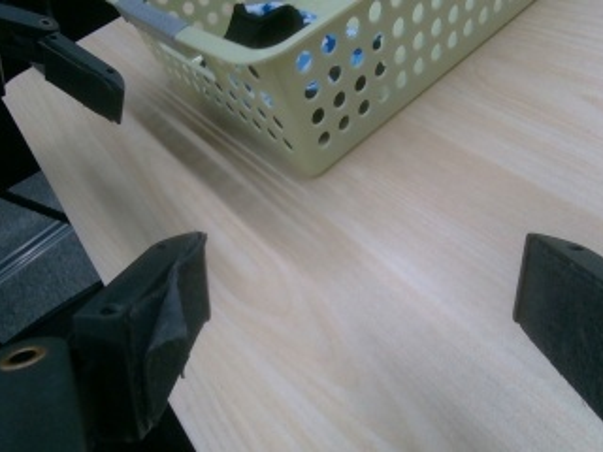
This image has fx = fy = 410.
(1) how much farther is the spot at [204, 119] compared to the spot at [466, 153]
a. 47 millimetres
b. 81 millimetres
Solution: b.
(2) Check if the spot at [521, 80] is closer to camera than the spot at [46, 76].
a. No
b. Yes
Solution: a.
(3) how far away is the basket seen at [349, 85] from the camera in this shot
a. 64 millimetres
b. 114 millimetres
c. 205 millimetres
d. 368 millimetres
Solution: c.
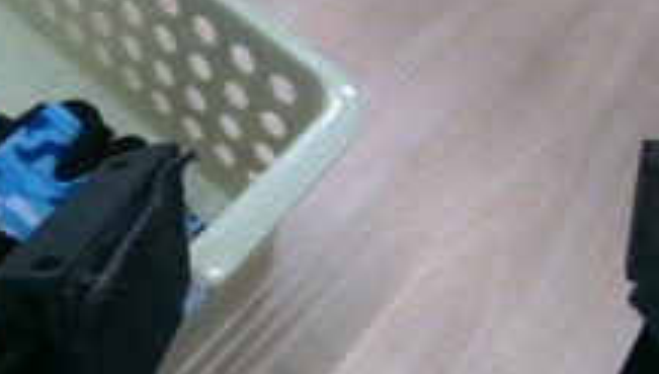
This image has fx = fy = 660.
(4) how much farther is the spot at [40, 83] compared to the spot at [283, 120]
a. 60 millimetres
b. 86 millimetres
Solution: a.
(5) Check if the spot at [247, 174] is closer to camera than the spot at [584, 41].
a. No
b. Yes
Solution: b.
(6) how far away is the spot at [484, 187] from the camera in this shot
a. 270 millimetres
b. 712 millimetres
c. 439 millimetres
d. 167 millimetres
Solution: a.
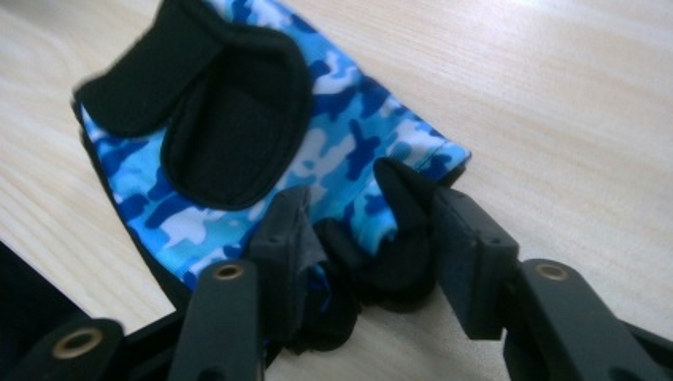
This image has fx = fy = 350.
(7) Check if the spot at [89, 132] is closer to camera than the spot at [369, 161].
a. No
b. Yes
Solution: a.
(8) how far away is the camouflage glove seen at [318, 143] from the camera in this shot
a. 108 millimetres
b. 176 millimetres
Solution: a.
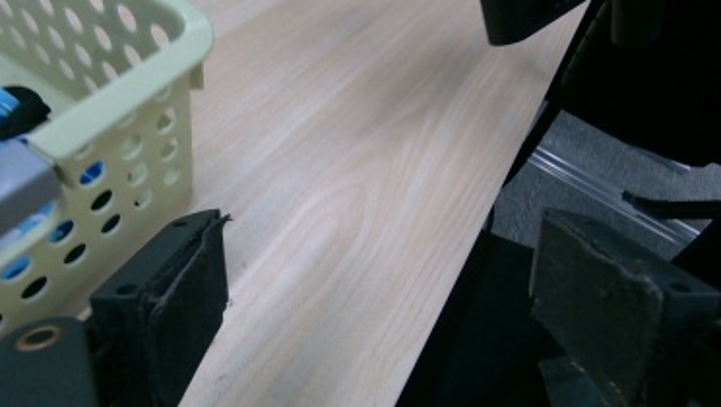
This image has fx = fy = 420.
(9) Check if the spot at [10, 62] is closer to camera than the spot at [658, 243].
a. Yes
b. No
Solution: a.
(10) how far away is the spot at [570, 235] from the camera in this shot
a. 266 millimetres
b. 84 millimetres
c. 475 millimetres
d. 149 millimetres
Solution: b.
